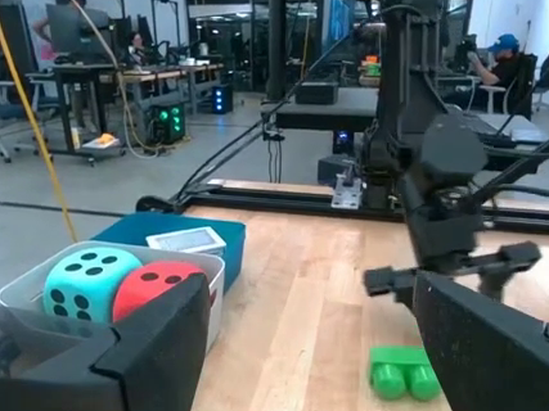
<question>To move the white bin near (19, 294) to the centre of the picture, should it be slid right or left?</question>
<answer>right</answer>
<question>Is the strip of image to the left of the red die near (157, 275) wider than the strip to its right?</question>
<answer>no</answer>
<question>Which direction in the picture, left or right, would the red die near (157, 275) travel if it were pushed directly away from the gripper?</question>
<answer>left</answer>
